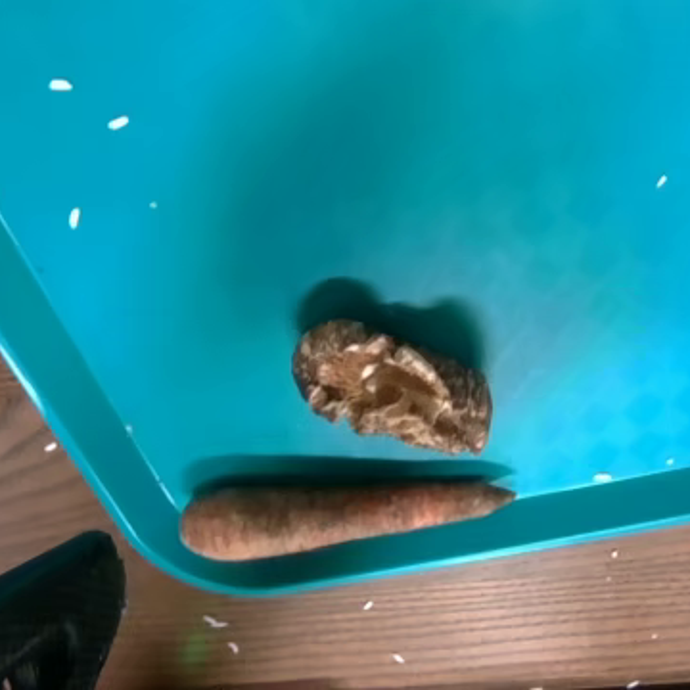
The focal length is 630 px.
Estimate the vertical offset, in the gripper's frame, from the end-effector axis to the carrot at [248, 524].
down: 0.087 metres
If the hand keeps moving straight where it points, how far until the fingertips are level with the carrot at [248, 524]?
0.106 metres
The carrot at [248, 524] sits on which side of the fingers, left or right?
left
